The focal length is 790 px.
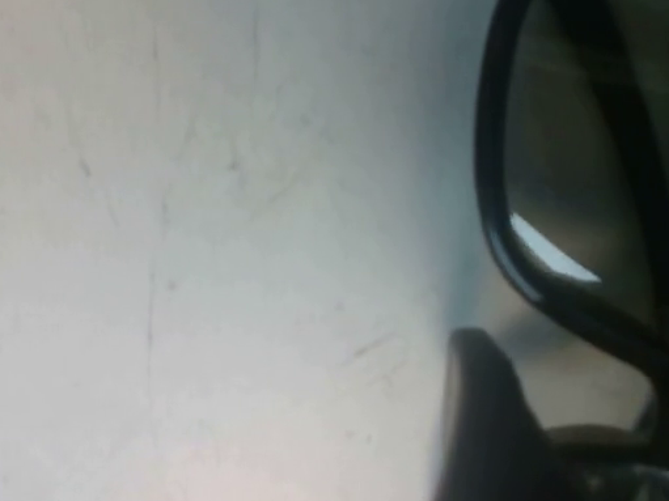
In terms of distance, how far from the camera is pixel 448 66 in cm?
12.6

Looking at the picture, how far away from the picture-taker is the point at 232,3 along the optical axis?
121 millimetres

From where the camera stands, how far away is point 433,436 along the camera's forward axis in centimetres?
14.5

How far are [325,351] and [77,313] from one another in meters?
0.04

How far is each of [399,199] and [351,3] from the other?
0.105ft

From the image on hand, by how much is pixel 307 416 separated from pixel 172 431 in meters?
0.03

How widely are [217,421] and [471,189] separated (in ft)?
0.20

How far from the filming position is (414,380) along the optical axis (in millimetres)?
141

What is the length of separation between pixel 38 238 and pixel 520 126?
8.1cm

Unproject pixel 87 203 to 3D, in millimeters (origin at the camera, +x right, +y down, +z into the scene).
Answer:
(-41, -8, 131)

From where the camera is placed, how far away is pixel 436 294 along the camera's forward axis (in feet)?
0.45

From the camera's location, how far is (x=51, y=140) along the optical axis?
0.418ft

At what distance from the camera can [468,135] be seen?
5.09 inches

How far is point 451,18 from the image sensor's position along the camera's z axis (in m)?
0.12

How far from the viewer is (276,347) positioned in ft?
0.46

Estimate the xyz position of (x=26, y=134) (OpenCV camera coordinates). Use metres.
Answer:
(-0.049, -0.019, 0.127)

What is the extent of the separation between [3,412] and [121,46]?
6.9cm

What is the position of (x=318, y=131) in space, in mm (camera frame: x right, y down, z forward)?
(-3, -19, 128)
